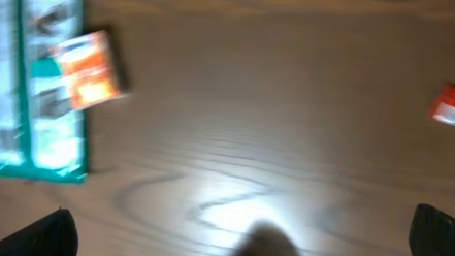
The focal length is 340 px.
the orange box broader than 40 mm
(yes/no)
Yes
